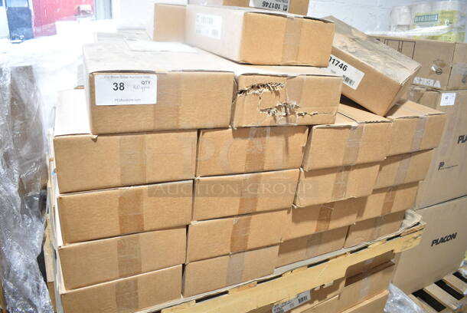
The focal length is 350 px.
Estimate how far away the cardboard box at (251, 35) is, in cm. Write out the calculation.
Endpoints: (184, 29), (333, 41)
True size ≈ 42.7 cm
Size in pixels = √((333 − 184)² + (41 − 29)²) = 149 px
Distance from the camera = focal length × true size ÷ size in pixels = 350 × 42.7 ÷ 149 = 100.3 cm
